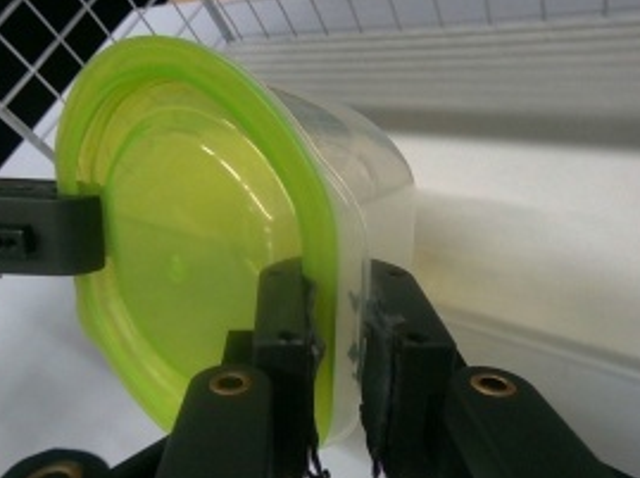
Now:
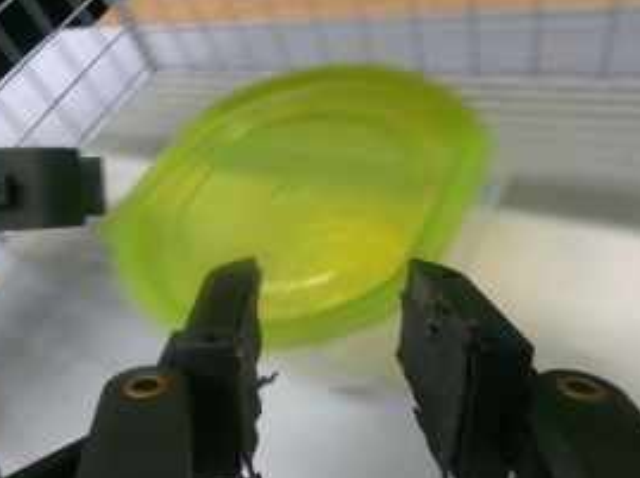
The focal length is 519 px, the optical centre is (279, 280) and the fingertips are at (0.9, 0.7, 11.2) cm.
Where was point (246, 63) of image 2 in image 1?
[314, 26]
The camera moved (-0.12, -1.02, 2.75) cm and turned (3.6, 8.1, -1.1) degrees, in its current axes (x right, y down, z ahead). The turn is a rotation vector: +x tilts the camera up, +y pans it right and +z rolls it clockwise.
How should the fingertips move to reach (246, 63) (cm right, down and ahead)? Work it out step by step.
Same point in image 1: (314, 26)
Lens distortion: small
Without the rotation = (314, 26) rotated by (-3.6, -8.1, 1.1) degrees = (245, 65)
Shift in y = 65 - 63 = 2 px, too small to triangulate
Estimated depth ~ 31.1 cm
Right of the camera = (x - centre x) * depth / focal length = (246 - 279) * 31.1 / 519 = -2.0 cm
Down from the camera = (y - centre y) * depth / focal length = (63 - 280) * 31.1 / 519 = -13.0 cm
Offset = (right, down, depth) - fingertips = (-2.0, -13.0, 31.1) - (0.9, 0.7, 11.2) = (-2.9, -13.7, 19.9) cm
If I closed now, would that point be between the fingertips? no
